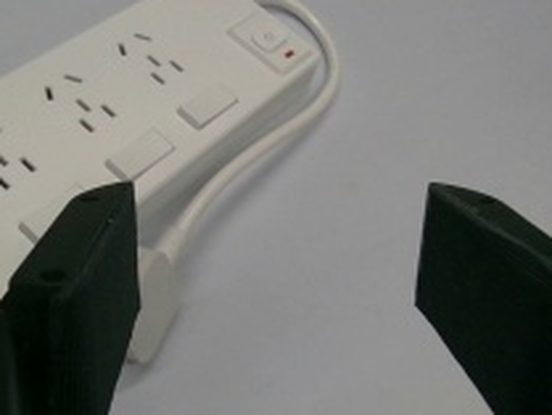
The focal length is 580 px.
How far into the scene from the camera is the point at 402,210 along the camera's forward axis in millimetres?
297

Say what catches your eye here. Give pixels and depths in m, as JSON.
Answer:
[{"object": "switch", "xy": [257, 38], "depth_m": 0.294}, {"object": "strip", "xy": [77, 130], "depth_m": 0.238}, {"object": "plug", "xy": [154, 302], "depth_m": 0.212}]

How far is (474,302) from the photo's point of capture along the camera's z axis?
0.095 m

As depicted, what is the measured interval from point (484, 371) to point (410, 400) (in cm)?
16.3

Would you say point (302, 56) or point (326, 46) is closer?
point (302, 56)

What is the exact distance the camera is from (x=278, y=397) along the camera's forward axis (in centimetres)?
22.9

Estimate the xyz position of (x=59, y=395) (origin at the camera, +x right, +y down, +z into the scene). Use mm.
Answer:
(-29, 25, 74)

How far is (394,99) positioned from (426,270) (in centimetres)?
23.9

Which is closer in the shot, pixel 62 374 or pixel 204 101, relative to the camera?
pixel 62 374

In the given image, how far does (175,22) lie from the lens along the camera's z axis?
287 mm

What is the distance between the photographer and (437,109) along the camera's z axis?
0.343 m

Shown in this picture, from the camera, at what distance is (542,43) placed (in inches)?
16.16

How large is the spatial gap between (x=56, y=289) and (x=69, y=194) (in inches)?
6.28

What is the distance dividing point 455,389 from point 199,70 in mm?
187

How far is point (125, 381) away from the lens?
215mm

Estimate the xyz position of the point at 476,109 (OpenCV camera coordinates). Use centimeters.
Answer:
(12.0, -5.8, 35.4)

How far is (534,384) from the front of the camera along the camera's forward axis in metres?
0.082
